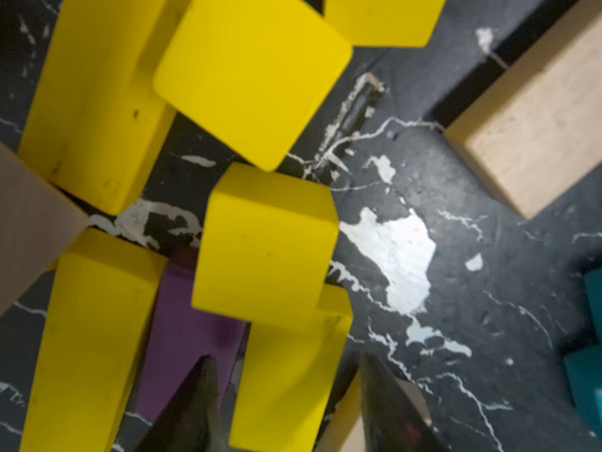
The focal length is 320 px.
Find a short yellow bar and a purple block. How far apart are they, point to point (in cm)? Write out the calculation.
Short yellow bar: at (291, 388), depth ≈ 10.6 cm
Purple block: at (184, 333), depth ≈ 10.1 cm
Offset across the image ≈ 3.8 cm
Depth offset = 10.6 - 10.1 = 0.5 cm
Total distance = sqrt(offset across the image^2 + depth offset^2) = sqrt(3.8^2 + 0.5^2) = 3.8 cm
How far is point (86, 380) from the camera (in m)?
0.106
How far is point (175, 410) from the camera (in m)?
0.069
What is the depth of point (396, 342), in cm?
11.8
